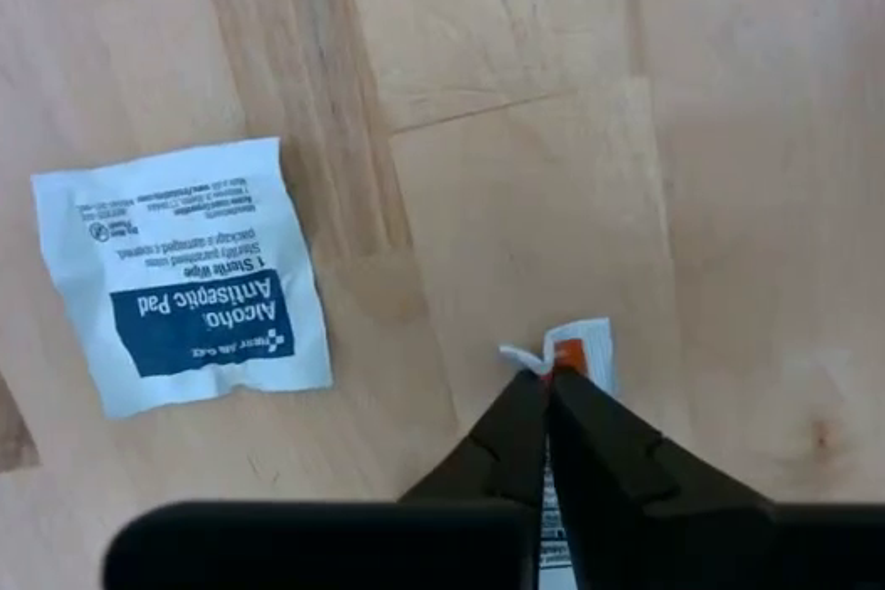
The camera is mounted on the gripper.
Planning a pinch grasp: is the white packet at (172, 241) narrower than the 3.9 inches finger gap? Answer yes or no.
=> Yes
